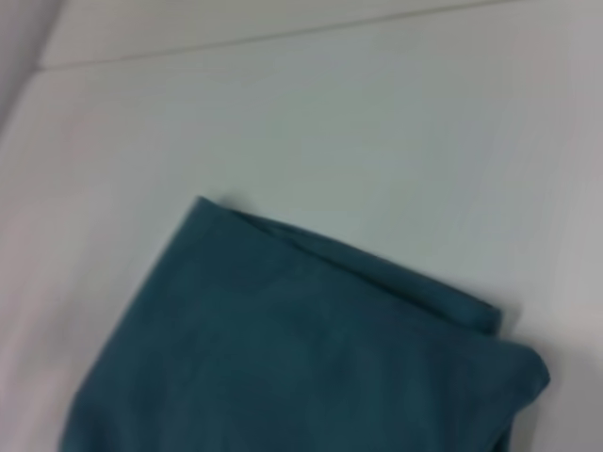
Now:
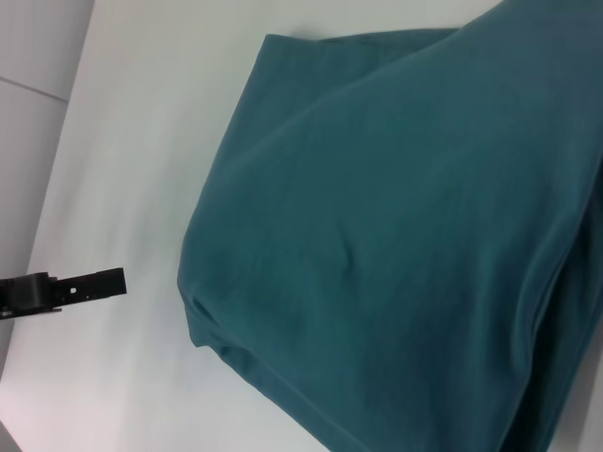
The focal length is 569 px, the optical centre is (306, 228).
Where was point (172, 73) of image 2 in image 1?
[96, 194]
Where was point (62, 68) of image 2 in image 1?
out of view
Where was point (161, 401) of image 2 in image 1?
out of view
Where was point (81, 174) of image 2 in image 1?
out of view
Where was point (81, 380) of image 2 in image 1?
out of view
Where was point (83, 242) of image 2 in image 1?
out of view
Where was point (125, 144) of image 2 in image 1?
[30, 255]
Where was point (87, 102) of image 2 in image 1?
out of view
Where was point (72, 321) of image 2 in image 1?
out of view
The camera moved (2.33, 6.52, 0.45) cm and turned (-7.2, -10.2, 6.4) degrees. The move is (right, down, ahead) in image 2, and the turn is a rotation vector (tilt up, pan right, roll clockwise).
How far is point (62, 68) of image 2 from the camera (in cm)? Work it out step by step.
In image 1: out of view, so can't triangulate
Depth ≈ 78.7 cm
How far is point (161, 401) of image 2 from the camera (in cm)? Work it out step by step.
In image 1: out of view, so can't triangulate
Depth ≈ 46.5 cm
